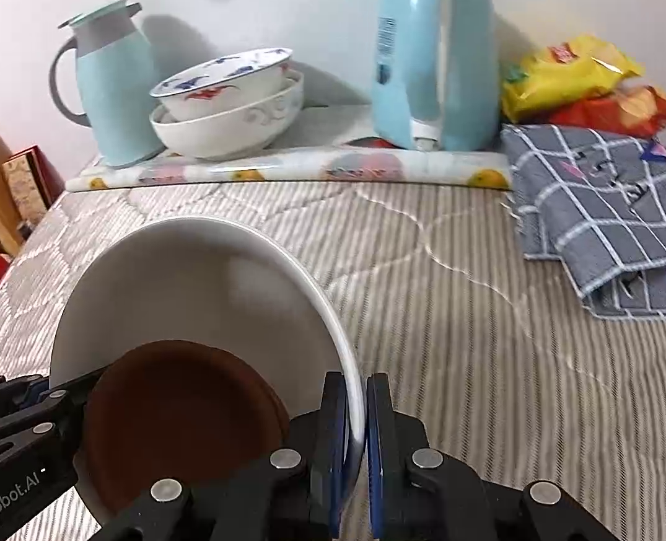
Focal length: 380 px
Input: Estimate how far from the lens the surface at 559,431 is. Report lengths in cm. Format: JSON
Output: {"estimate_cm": 19.6}
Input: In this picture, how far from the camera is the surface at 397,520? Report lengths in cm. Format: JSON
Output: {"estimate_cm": 6.2}
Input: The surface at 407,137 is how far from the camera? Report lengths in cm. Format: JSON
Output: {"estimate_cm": 37.1}
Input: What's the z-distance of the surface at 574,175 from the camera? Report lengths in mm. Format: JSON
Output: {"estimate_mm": 267}
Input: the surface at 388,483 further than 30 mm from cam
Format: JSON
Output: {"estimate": true}
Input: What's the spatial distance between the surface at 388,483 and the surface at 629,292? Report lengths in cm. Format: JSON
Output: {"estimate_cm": 28.1}
